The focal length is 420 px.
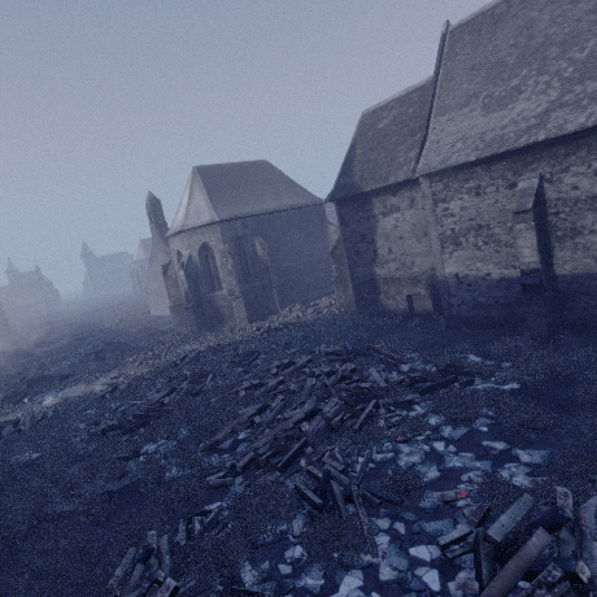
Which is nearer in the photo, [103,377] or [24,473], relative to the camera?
[24,473]

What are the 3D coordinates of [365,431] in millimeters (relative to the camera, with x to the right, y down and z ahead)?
(1691, 3393, 10944)

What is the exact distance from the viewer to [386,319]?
2169 cm

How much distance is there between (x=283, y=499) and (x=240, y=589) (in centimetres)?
232

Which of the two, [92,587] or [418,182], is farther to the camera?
[418,182]

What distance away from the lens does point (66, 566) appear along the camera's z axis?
7.97 m

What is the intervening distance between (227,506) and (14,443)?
10810 millimetres

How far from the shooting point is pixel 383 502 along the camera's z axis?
866 centimetres

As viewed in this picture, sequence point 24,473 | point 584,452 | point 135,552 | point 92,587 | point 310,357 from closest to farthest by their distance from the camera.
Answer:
1. point 92,587
2. point 135,552
3. point 584,452
4. point 24,473
5. point 310,357

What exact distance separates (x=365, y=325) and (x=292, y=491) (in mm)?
14390

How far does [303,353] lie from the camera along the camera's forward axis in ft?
66.0

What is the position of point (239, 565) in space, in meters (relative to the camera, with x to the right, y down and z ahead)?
(-1.03, 4.55, 7.27)

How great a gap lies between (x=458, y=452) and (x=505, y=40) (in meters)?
15.9

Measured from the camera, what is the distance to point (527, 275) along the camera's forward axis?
1486 cm

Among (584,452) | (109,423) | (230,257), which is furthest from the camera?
(230,257)

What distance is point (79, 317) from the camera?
67.5 meters

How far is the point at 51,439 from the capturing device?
47.4ft

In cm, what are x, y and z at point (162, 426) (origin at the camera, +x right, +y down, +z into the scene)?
(-457, 425, 1387)

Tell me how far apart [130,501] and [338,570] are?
593cm

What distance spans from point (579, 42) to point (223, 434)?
678 inches

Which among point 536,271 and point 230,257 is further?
point 230,257

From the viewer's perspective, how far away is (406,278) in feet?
69.3

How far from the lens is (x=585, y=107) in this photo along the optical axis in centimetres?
1315
